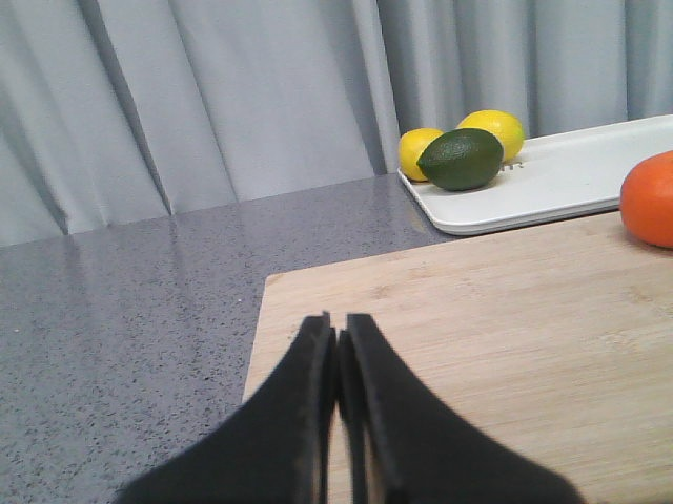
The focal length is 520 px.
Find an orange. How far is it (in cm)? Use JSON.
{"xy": [649, 197], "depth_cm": 30.9}
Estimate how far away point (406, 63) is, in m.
0.675
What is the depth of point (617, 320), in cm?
25.8
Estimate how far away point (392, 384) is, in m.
0.081
